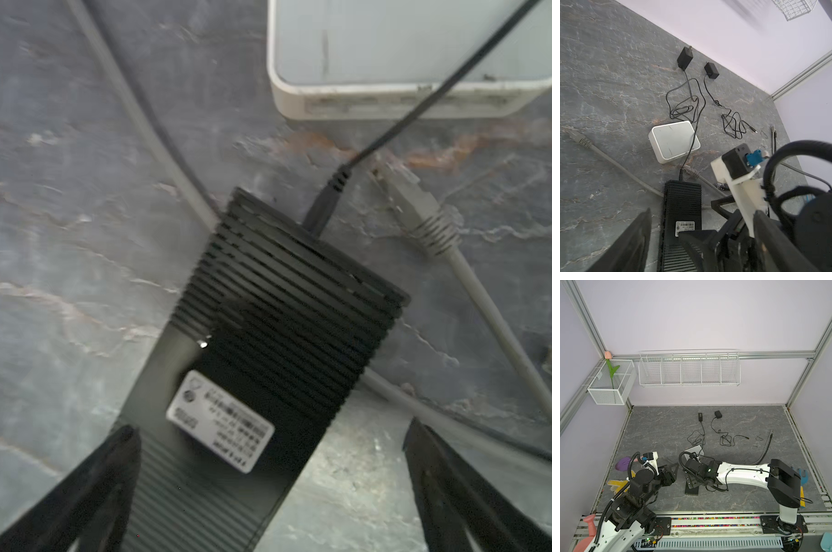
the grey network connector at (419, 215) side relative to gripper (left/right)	right
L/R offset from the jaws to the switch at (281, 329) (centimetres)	right 0.4
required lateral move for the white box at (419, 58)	right
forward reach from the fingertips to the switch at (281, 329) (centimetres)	2.8
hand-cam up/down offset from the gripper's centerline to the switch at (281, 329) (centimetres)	up 1.8
